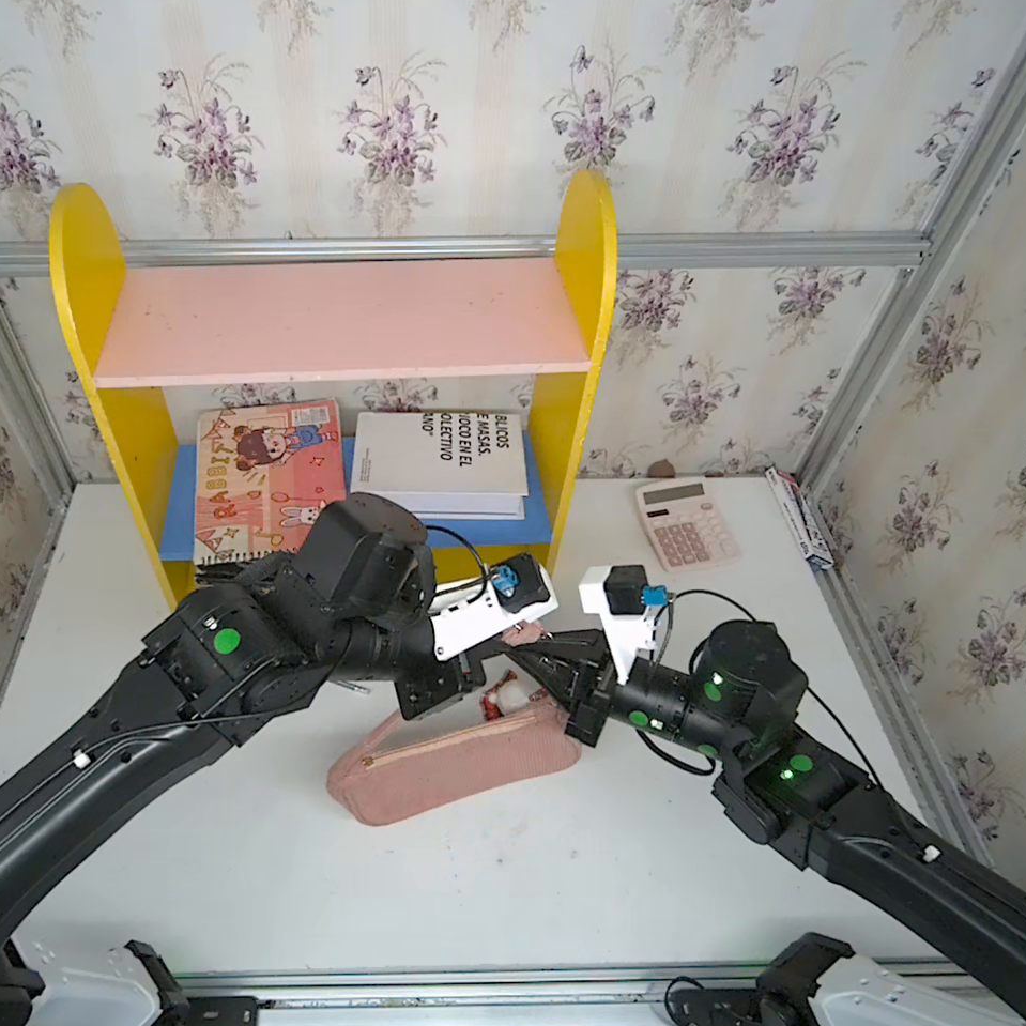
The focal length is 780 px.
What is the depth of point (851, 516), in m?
1.19
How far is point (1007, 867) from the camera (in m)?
0.91
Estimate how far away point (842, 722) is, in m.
0.60
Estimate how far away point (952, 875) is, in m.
0.49
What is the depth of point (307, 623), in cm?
46.9
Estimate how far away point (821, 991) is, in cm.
63.1
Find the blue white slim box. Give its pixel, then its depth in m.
(799, 508), 1.200 m
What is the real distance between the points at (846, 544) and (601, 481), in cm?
38.0
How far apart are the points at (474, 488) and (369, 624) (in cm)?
48.4
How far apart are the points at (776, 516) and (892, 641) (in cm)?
23.5
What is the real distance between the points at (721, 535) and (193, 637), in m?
0.91
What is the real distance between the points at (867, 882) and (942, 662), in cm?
62.1
